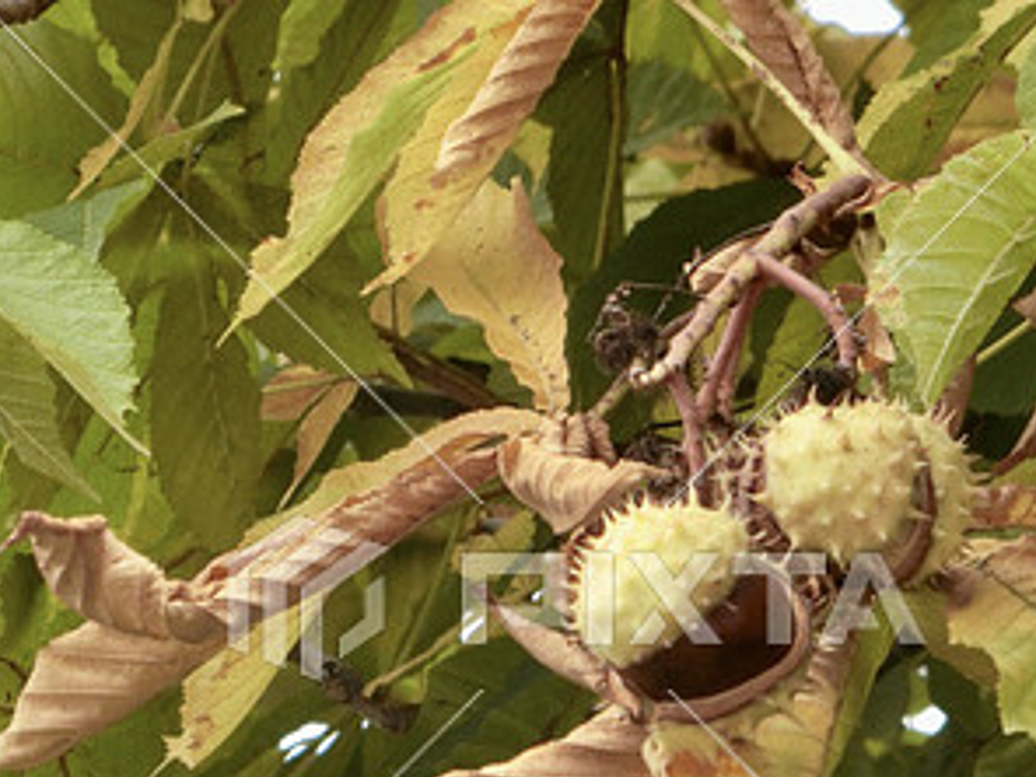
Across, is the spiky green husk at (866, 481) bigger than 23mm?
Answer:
yes
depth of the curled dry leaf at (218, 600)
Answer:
about 896mm
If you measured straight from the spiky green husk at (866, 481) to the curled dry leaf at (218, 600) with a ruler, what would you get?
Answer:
about 165mm
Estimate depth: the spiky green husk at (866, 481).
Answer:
about 880mm
